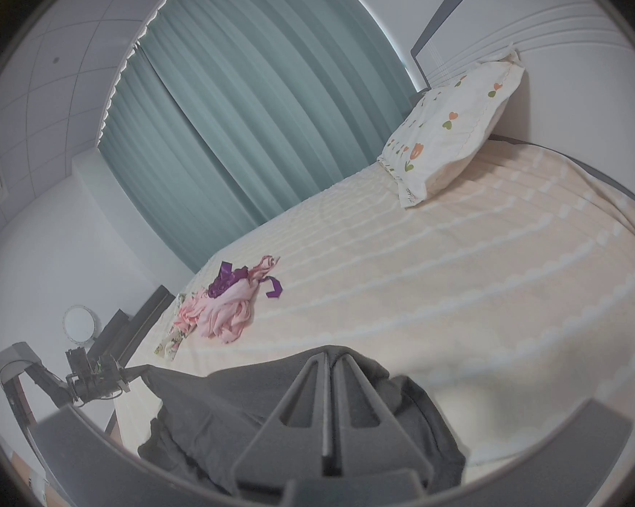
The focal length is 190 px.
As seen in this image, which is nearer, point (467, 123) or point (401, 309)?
point (401, 309)

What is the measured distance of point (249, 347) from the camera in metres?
0.334

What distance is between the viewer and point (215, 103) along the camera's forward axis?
1135 mm

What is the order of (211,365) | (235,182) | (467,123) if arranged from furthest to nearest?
(235,182)
(211,365)
(467,123)

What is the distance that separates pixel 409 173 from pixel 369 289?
317 millimetres

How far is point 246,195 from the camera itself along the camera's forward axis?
5.359 feet

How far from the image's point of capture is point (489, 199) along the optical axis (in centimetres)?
25.6

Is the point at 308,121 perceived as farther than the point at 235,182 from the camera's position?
No

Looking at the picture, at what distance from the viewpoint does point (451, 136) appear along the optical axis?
0.975 ft

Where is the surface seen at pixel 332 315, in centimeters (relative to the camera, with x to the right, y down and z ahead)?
(2.3, 9.7, 28.4)

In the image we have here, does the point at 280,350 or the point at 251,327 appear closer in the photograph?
the point at 280,350

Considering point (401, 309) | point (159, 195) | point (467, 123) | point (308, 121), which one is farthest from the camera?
point (159, 195)

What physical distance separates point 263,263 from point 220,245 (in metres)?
1.695

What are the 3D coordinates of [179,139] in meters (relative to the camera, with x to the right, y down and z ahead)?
(-1.276, -1.051, 1.329)

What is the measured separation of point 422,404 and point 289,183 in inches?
61.00

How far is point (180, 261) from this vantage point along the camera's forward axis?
2.404m

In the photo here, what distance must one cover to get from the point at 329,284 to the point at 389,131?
127.6cm

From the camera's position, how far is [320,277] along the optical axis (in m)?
0.386

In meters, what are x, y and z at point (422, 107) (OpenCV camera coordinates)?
(0.413, -0.586, 0.568)

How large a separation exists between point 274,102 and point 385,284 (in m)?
1.451

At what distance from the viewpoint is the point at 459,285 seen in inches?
7.60

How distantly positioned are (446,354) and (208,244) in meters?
2.377

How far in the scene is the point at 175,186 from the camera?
165.1 centimetres
